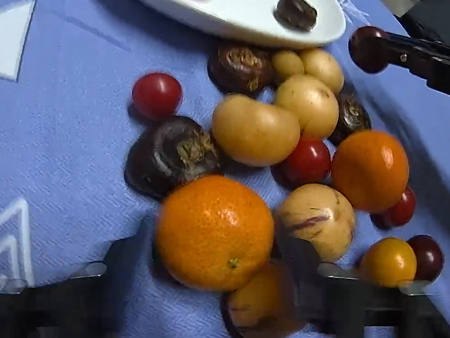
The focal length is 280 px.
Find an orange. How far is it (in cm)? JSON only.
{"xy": [215, 226], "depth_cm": 9.4}
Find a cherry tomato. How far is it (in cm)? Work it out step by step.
Location: (157, 92)
Opposite edges: (134, 84), (178, 106)
Apparent size = √((178 - 134)² + (106 - 84)²) = 49 px
Actual size ≈ 2.6 cm
Depth = focal length · actual size / apparent size = 280 · 2.6 / 49 = 14.9 cm
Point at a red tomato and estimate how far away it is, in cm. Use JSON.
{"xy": [307, 165], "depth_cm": 14.6}
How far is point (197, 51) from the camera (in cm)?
19.1
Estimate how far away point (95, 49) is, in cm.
16.6
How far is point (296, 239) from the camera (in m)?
0.098
